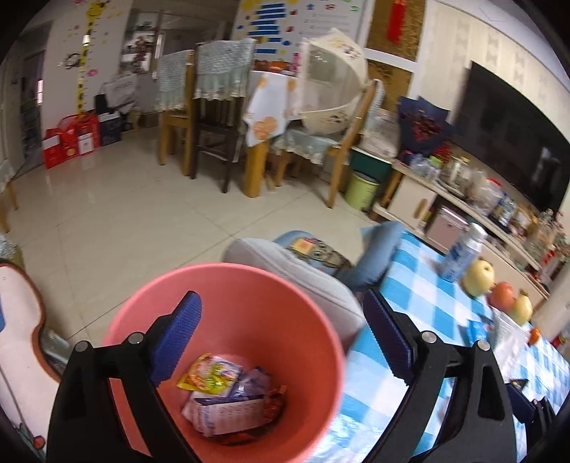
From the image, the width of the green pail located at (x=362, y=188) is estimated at 206mm.
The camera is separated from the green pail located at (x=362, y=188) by 1450mm.
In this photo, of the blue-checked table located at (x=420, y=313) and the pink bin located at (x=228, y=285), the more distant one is the blue-checked table.
